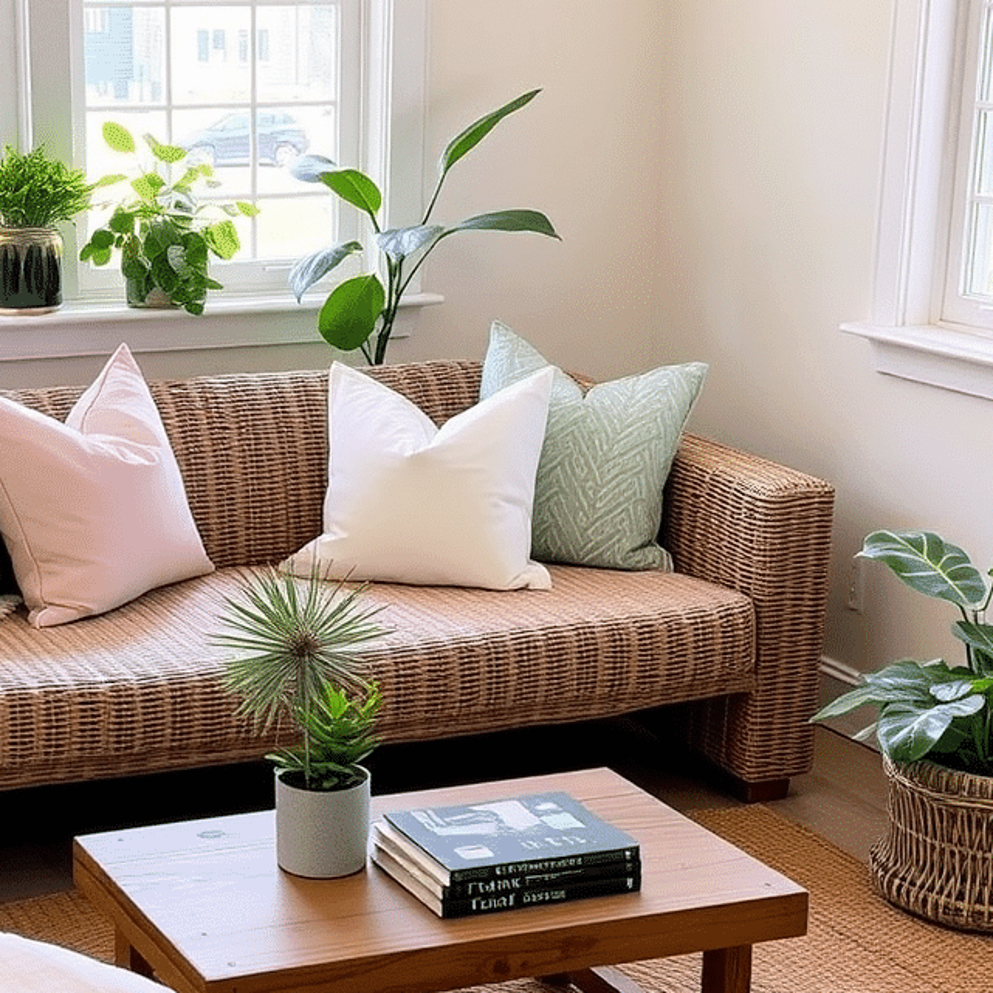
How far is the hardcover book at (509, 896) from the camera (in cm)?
277.9
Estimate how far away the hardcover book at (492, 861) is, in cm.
279.7
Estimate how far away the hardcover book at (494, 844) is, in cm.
286.5
